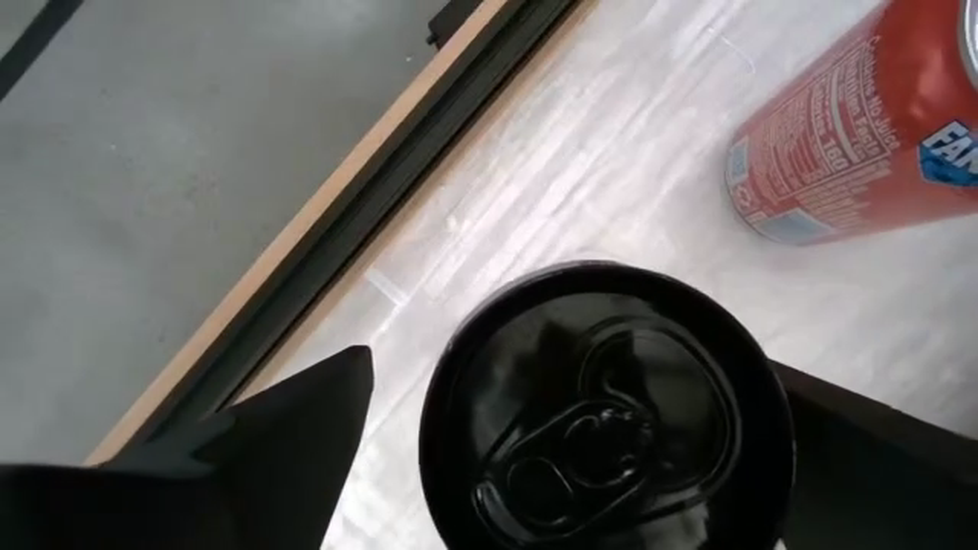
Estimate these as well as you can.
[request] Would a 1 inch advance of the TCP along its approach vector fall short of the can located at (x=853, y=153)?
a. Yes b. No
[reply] a. Yes
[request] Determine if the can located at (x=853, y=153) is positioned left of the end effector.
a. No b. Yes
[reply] a. No
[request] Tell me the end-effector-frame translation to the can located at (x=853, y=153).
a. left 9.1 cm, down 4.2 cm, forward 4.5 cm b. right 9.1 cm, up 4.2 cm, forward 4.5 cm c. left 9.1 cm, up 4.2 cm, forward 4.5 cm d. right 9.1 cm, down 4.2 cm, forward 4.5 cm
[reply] b. right 9.1 cm, up 4.2 cm, forward 4.5 cm
